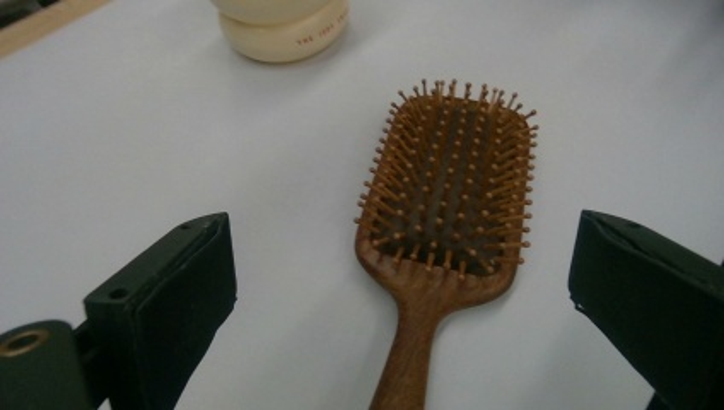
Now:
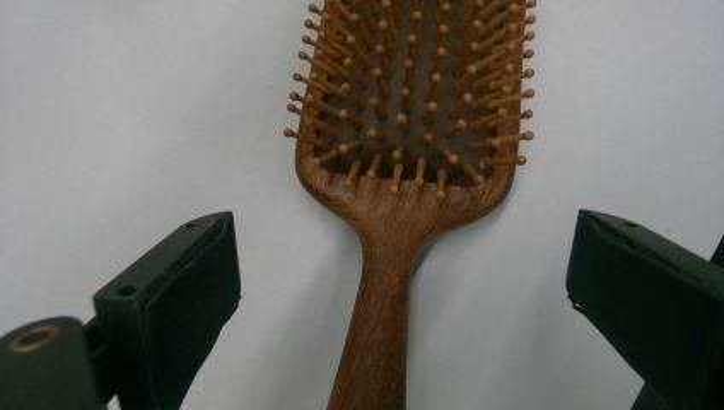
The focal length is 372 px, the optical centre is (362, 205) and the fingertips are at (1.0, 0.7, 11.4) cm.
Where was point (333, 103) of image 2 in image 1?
[390, 204]
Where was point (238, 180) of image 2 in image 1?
[306, 250]
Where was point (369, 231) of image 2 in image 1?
[405, 300]
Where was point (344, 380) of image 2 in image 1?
out of view
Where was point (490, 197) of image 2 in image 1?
[498, 286]
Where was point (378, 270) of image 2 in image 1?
[409, 329]
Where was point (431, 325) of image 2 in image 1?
[445, 384]
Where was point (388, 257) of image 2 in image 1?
[418, 320]
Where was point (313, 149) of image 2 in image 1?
[370, 234]
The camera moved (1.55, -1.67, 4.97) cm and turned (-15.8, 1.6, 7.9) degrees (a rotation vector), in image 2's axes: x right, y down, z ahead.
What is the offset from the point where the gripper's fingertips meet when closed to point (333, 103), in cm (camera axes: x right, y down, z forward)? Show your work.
Same point in image 1: (390, 204)
Lens distortion: small
With the camera's turn undone = (390, 204) rotated by (15.8, -1.6, -7.9) degrees = (373, 96)
Shift in x = 373 - 333 = 40 px
Pixels from centre = 373 - 362 = 11 px
Depth = (focal length · move right - pixels from centre · move ahead) / shift = (372 · 1.55 - 11 · 4.97) / 40 = (576.6 - 54.67) / 40 = 521.93 / 40 = 13.0 cm
Right of the camera = (x - centre x) · depth / focal length = (333 - 362) · 13.0 / 372 = -1.0 cm
Down from the camera = (y - centre y) · depth / focal length = (103 - 205) · 13.0 / 372 = -3.6 cm
From the fingertips = (right, down, depth) - fingertips = (-1.0, -3.6, 13.0) - (1.0, 0.7, 11.4) = (-2.0, -4.3, 1.6) cm
Between the fingers? no
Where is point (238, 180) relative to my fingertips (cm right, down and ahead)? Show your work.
Same point in image 1: (306, 250)
Lens distortion: small
With the camera's turn undone = (306, 250) rotated by (15.8, -1.6, -7.9) degrees = (295, 155)
Shift in x = 295 - 238 = 57 px
Pixels from centre = 295 - 362 = -67 px
Depth = (focal length · move right - pixels from centre · move ahead) / shift = (372 · 1.55 - (-67) · 4.97) / 57 = (576.6 - (-332.99)) / 57 = 909.59 / 57 = 16.0 cm
Right of the camera = (x - centre x) · depth / focal length = (238 - 362) · 16.0 / 372 = -5.3 cm
Down from the camera = (y - centre y) · depth / focal length = (180 - 205) · 16.0 / 372 = -1.1 cm
From the fingertips = (right, down, depth) - fingertips = (-5.3, -1.1, 16.0) - (1.0, 0.7, 11.4) = (-6.3, -1.8, 4.6) cm
Between the fingers? no
